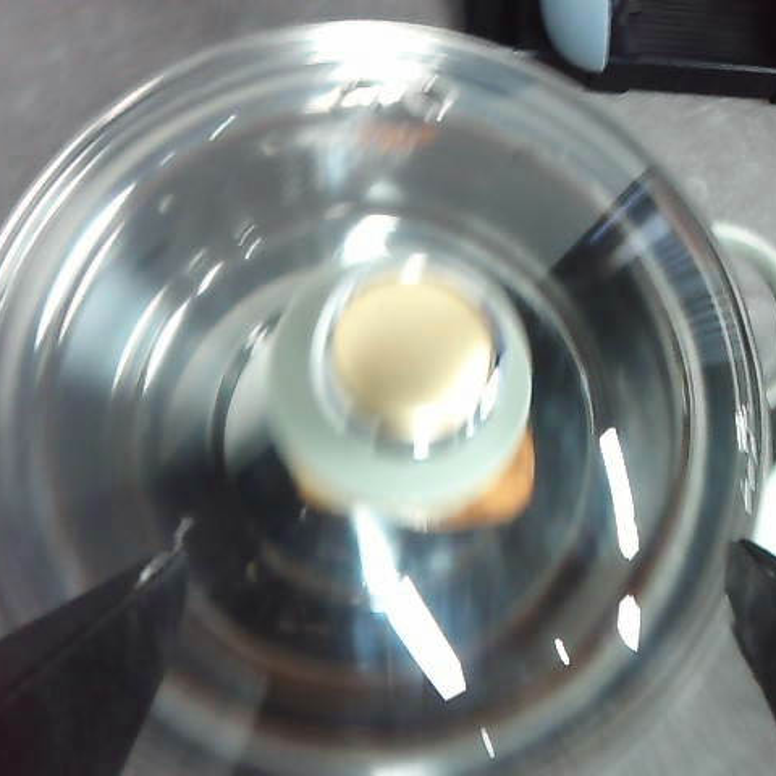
Ignore everything else; how wide is the lid knob? Answer in a sentence.
I'd put it at 39 mm.
From this vantage point, how far off is the lid knob? Tell me briefly.
171 mm, roughly.
